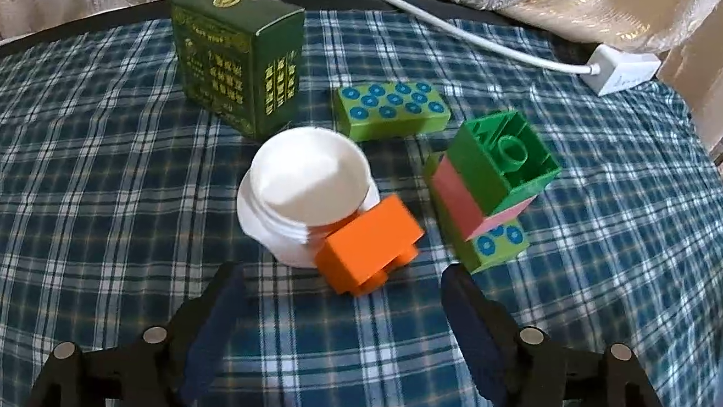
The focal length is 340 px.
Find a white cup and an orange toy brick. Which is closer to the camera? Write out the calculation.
White cup: pixel (307, 180), depth ≈ 13.8 cm
Orange toy brick: pixel (356, 259), depth ≈ 11.3 cm
Depths: 11.3 < 13.8
Answer: orange toy brick
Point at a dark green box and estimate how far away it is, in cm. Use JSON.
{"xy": [237, 41], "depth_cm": 12.6}
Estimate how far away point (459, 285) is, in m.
0.09
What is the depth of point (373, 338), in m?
0.12
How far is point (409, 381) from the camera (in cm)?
11.2
